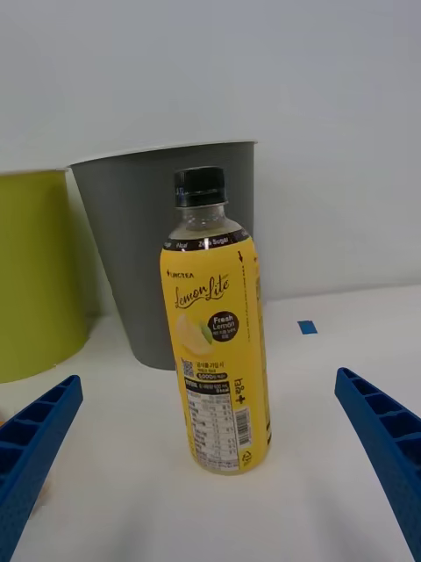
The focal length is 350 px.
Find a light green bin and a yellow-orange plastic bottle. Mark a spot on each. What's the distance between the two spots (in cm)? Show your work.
Light green bin: at (36, 273), depth ≈ 38.5 cm
Yellow-orange plastic bottle: at (217, 342), depth ≈ 20.5 cm
Gap across the image ≈ 20.4 cm
Depth gap = 38.5 − 20.5 = 18.0 cm
Total distance = √(gap across the image² + depth gap²) = √(20.4² + 18.0²) = 27.2 cm
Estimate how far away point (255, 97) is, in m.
0.440
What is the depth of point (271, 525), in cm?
20.6
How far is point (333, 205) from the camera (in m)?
0.492
